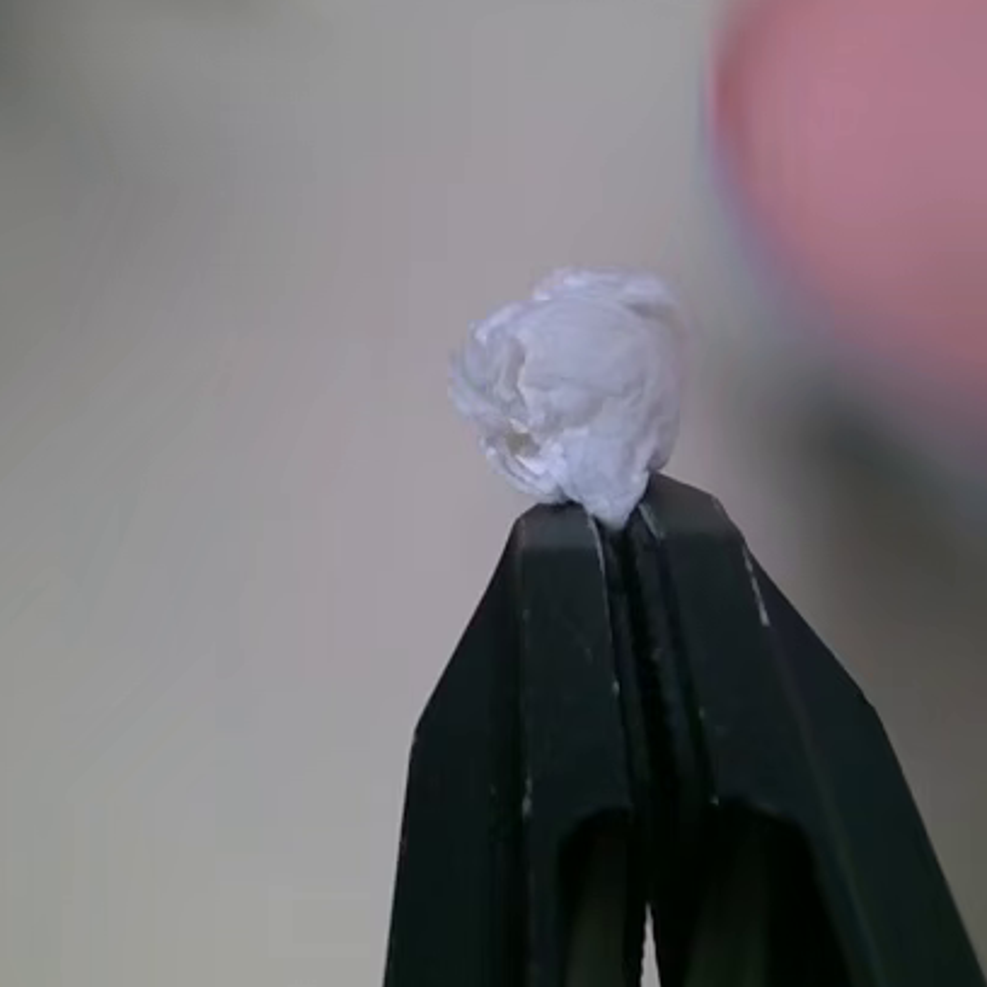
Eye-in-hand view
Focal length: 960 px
Q1. Tell me how wide the small crumpled white wad is. Measure in cm. No need to be exact. Tell me briefly.
A1. Side to side, the width of the small crumpled white wad is about 2cm.

